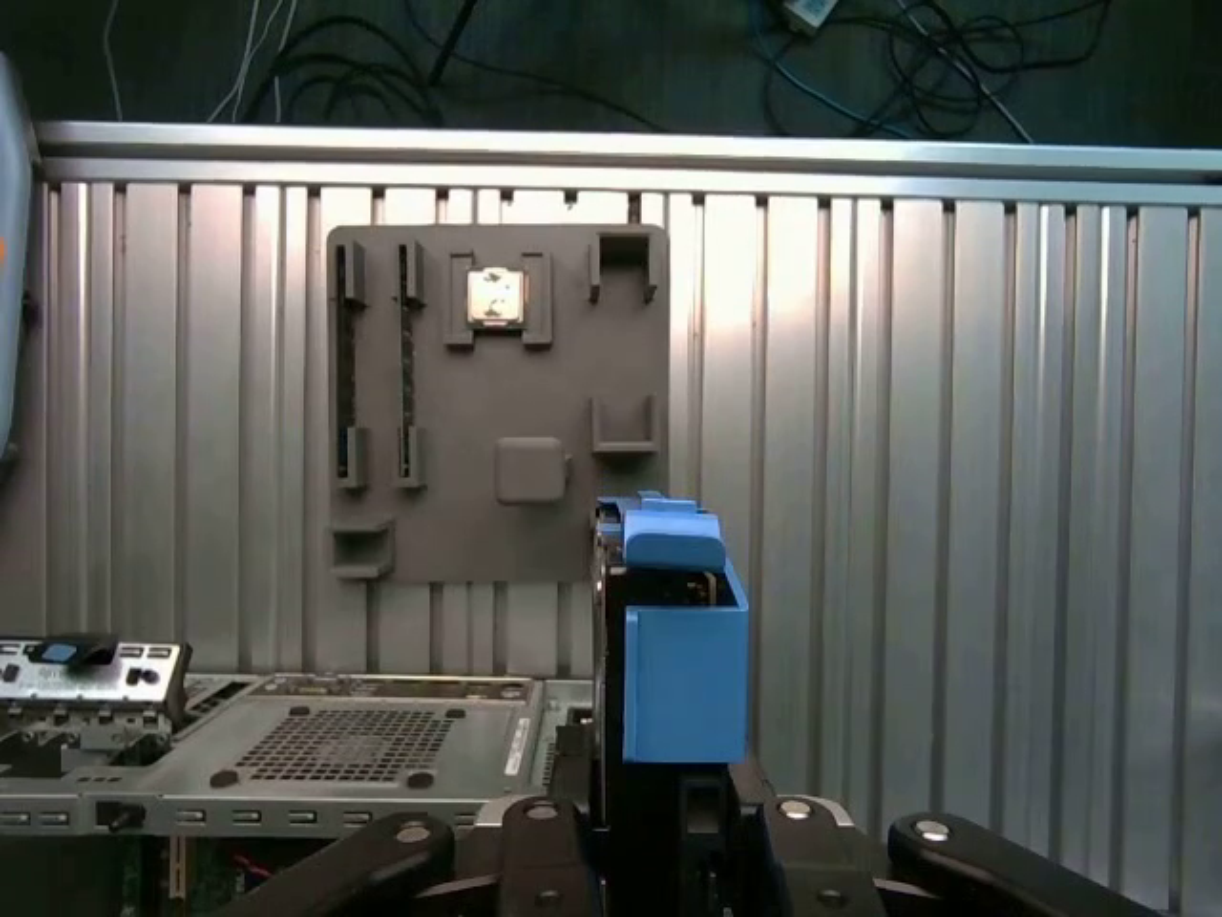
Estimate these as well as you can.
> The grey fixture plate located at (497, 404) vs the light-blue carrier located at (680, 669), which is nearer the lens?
light-blue carrier
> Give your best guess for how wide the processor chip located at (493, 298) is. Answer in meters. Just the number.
0.033
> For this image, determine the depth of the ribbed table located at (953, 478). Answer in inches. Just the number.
18.8
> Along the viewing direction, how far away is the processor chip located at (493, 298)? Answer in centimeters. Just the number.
44.9
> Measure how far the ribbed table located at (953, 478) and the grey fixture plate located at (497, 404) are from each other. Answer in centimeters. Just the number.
29.1
